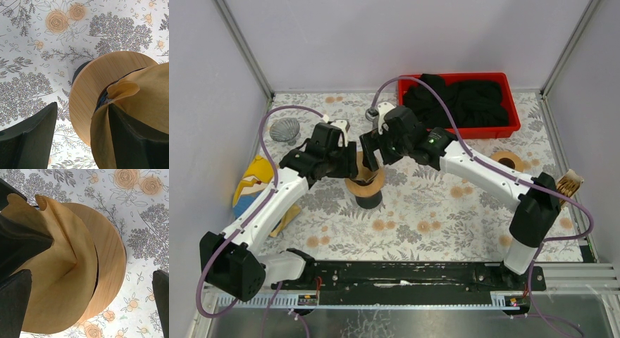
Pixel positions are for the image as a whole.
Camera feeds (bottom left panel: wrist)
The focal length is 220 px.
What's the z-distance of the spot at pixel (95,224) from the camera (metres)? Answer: 0.213m
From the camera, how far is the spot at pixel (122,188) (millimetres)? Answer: 346mm
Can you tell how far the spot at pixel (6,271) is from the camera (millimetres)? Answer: 176mm
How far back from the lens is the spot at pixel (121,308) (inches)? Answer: 13.8in
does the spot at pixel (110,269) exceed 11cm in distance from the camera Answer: Yes
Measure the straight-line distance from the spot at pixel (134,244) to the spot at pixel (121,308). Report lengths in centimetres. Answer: 10.2cm
